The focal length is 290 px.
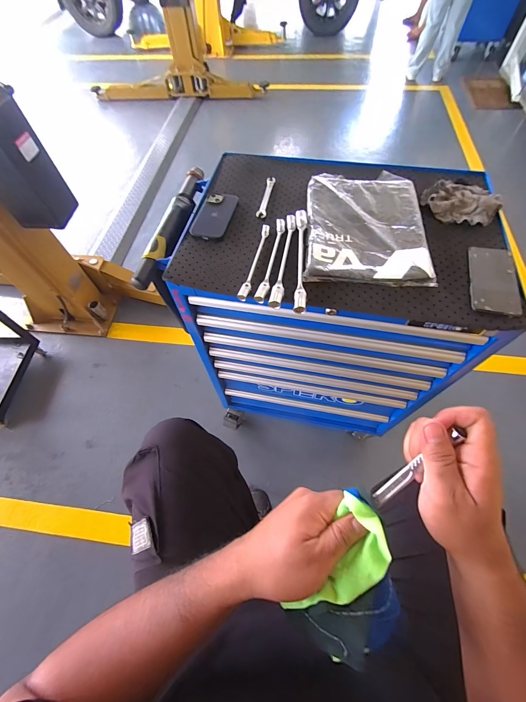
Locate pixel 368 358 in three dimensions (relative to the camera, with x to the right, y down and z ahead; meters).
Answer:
(0.295, 0.020, 0.814)

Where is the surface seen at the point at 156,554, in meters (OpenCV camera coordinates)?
(-0.156, 0.298, 0.426)

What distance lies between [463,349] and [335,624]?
576 millimetres

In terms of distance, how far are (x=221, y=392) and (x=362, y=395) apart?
1.616ft

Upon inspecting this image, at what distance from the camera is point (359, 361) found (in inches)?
32.80

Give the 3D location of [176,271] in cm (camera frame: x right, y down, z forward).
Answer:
(-17.1, -15.6, 57.1)

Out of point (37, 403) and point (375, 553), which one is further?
point (37, 403)

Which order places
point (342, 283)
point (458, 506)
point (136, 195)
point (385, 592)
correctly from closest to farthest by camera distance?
1. point (458, 506)
2. point (385, 592)
3. point (342, 283)
4. point (136, 195)

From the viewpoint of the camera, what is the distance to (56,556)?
1.224 meters

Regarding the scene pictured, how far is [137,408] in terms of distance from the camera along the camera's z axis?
1.456m

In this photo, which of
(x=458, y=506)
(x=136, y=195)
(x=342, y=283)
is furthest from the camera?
(x=136, y=195)

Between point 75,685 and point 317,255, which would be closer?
point 75,685

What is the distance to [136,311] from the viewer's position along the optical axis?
1.902 metres

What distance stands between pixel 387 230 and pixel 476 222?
19.4 centimetres

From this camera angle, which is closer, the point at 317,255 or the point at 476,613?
the point at 476,613

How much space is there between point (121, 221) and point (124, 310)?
77.8 cm

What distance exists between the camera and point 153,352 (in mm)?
1581

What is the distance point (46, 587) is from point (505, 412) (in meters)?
2.395

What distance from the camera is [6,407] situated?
147.2 cm

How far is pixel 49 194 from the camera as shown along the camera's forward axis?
111.1 cm

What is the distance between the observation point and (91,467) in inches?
53.75

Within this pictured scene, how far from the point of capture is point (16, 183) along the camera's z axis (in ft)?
3.312

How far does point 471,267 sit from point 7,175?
4.659 ft
